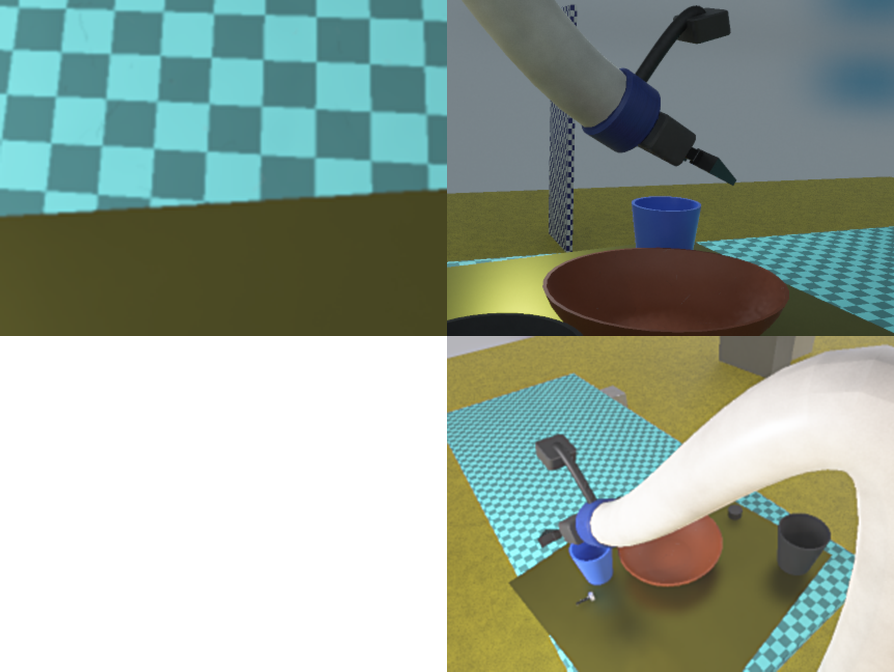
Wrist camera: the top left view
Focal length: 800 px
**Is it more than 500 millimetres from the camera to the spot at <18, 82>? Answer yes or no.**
no

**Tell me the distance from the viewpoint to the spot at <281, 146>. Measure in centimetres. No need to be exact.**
26 centimetres

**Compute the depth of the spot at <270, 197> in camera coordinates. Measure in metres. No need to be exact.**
0.25 metres

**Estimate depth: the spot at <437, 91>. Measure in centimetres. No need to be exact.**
27 centimetres

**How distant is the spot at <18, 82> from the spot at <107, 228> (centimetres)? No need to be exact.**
6 centimetres

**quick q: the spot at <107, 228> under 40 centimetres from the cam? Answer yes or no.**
yes

